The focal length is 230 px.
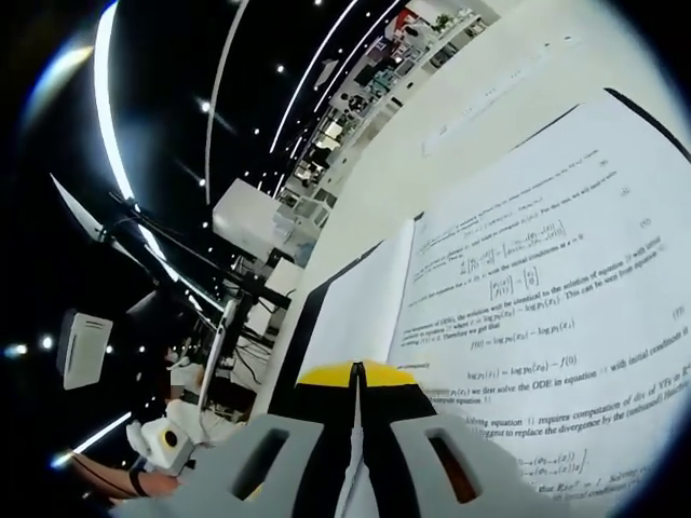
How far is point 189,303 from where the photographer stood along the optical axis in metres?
1.258

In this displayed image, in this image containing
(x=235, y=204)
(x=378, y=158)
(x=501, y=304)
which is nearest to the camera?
(x=501, y=304)

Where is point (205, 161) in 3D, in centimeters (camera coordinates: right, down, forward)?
(-250.5, -173.1, 296.8)

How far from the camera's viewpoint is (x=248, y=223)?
404.7cm

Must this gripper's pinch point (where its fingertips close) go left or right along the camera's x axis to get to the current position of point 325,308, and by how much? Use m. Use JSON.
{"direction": "left", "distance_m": 0.042}

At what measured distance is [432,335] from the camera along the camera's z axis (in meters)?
0.108

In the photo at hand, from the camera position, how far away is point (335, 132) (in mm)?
4805

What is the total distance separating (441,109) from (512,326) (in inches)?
14.65

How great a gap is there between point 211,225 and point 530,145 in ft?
17.733

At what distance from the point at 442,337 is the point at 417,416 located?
48mm

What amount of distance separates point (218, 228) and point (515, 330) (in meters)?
5.162

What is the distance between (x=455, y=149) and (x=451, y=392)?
0.221 meters

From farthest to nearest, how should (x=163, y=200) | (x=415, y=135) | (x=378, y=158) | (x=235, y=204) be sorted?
(x=235, y=204) → (x=163, y=200) → (x=378, y=158) → (x=415, y=135)

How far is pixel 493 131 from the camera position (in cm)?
14.9

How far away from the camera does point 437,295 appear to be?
0.120 m

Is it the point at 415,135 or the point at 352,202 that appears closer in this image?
the point at 415,135

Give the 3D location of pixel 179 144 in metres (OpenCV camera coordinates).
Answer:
(-2.504, -1.721, 2.213)

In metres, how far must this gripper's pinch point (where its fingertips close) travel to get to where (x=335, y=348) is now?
0.087

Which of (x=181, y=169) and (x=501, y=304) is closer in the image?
(x=501, y=304)

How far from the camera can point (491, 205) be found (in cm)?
11.1

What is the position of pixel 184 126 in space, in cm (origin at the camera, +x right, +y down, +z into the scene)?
(-235.2, -189.7, 205.6)

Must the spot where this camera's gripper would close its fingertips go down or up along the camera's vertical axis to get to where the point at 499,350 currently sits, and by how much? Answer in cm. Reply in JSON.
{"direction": "up", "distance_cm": 2.8}

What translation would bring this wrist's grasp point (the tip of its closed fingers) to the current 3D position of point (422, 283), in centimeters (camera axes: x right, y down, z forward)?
(3.8, -5.0, 1.2)

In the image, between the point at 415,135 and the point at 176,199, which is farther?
the point at 176,199

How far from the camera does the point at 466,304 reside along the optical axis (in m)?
0.098

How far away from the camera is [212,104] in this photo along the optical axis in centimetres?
193.8

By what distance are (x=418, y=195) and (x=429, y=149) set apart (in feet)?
0.302
